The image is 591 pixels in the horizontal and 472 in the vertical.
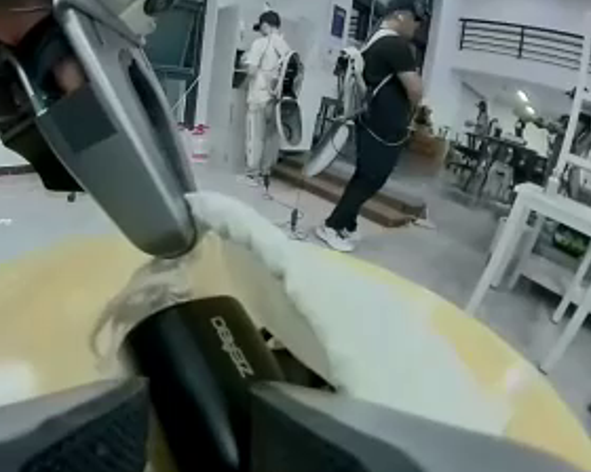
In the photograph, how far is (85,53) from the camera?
0.265ft

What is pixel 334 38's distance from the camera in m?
4.42

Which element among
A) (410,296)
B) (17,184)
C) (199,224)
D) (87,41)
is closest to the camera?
(87,41)

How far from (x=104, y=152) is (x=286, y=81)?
3.53 meters

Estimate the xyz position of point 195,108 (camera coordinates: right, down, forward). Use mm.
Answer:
(-1195, -1627, 3717)

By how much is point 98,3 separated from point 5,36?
0.04m

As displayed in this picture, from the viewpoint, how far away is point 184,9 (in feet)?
10.47

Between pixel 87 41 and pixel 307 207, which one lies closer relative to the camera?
pixel 87 41

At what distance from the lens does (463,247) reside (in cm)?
294.5

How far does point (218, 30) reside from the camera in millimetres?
3225

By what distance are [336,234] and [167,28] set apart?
3.07 m

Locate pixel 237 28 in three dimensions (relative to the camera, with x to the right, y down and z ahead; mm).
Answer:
(-501, -2215, 3022)

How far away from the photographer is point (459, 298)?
207.2cm

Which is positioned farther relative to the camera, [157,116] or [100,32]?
[157,116]

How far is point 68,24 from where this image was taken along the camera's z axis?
7.4cm

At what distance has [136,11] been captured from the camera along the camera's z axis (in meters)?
0.12

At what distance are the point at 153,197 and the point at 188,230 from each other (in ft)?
0.07
